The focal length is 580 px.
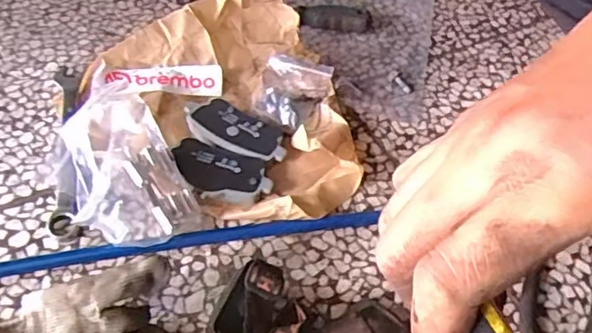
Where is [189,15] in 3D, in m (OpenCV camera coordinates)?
(-0.110, -0.157, 0.606)

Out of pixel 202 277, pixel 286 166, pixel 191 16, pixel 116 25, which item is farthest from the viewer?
pixel 116 25

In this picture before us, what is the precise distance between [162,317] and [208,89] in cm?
24.7

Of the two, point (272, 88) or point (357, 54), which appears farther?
point (357, 54)

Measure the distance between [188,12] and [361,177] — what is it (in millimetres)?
251

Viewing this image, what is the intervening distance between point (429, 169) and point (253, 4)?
0.478 m

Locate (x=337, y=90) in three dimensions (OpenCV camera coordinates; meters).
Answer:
(0.043, -0.080, 0.612)

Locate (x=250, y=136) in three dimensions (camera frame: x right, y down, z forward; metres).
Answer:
(-0.043, -0.028, 0.554)

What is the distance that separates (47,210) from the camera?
19.73 inches

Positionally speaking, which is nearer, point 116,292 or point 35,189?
point 116,292

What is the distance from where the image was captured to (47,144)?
1.804 ft

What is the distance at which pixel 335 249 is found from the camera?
50.3cm

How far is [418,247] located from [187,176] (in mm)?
360

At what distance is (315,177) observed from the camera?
544 mm

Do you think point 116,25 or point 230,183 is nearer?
point 230,183

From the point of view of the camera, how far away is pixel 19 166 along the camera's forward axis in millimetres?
530

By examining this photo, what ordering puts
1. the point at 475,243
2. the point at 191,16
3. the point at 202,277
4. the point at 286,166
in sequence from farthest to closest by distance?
the point at 191,16
the point at 286,166
the point at 202,277
the point at 475,243

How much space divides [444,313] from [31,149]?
19.13 inches

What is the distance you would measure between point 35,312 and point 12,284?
90 mm

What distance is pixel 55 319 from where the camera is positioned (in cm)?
36.1

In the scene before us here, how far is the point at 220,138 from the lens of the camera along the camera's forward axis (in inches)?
21.72

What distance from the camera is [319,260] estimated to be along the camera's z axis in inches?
19.54

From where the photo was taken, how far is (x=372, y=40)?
2.275 ft
